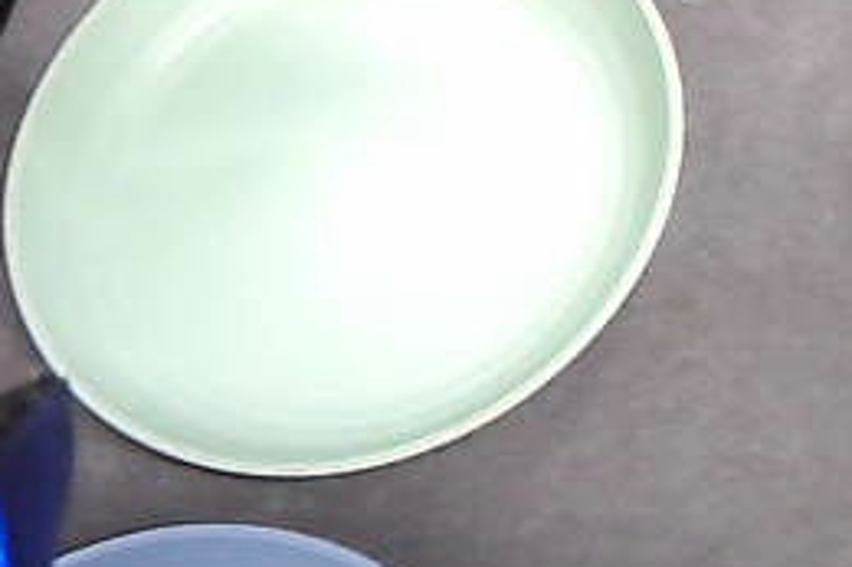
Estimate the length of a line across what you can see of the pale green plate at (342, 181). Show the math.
Physical span: about 20.3 cm
Opposite edges: (29, 329), (656, 15)
Span in pixels = sqrt((656 - 29)^2 + (329 - 15)^2) = 701 px
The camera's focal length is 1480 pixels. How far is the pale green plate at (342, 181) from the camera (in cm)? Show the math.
Depth = focal length * physical span / span in pixels = 1480 * 20.3 / 701 = 42.9 cm
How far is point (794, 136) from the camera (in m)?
0.438
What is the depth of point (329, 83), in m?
0.471
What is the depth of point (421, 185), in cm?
44.7
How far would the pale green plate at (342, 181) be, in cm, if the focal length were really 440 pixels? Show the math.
Depth = focal length * physical span / span in pixels = 440 * 20.3 / 701 = 12.7 cm
